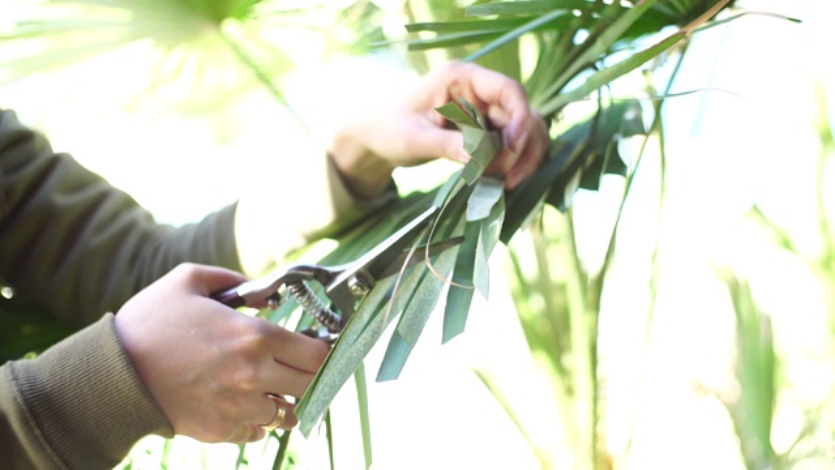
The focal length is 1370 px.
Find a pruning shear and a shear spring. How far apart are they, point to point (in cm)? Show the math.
Pruning shear: at (337, 280), depth ≈ 62.2 cm
Shear spring: at (315, 306), depth ≈ 61.4 cm
Difference in the image plane ≈ 1.5 cm
Depth difference = 62.2 − 61.4 = 0.8 cm
Straight-line distance = √(difference in the image plane² + depth difference²) = √(1.5² + 0.8²) = 1.7 cm
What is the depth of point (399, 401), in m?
0.863
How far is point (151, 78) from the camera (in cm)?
91.8
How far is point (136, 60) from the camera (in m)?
0.910
